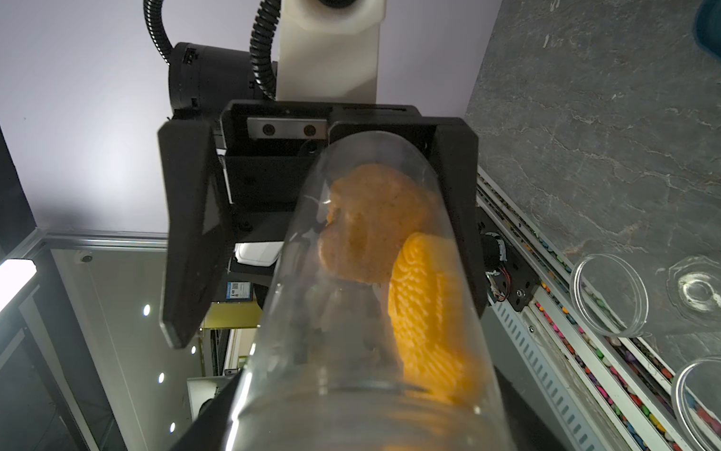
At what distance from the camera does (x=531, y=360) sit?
0.495m

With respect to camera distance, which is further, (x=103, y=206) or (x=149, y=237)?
(x=149, y=237)

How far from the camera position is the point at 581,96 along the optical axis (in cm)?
41.8

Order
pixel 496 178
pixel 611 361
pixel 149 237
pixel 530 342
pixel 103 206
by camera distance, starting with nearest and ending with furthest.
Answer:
pixel 611 361 < pixel 530 342 < pixel 496 178 < pixel 103 206 < pixel 149 237

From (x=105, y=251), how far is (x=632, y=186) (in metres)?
0.986

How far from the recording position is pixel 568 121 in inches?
17.18

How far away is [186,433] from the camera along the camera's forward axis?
0.073 meters

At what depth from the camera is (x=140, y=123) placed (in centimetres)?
62.5

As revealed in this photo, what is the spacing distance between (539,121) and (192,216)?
52.7cm

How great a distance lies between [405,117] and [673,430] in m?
0.417

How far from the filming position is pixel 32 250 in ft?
2.219

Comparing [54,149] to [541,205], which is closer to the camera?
[541,205]

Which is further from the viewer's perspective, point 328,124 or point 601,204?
point 601,204

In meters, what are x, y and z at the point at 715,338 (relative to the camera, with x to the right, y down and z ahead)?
(0.319, 0.094, 0.289)

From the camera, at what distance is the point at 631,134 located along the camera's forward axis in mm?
357

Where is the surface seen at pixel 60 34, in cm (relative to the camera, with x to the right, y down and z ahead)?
(-51.1, -30.4, 53.0)

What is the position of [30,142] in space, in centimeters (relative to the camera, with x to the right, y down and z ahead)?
(-63.7, -15.1, 61.4)

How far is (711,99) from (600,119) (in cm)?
10.9

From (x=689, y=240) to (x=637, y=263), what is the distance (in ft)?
0.175

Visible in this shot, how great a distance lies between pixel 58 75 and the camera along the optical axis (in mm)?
561

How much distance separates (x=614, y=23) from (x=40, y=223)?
1085mm

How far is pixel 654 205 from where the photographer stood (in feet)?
1.099

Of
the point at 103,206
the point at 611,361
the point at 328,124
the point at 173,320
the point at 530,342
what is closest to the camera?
the point at 173,320
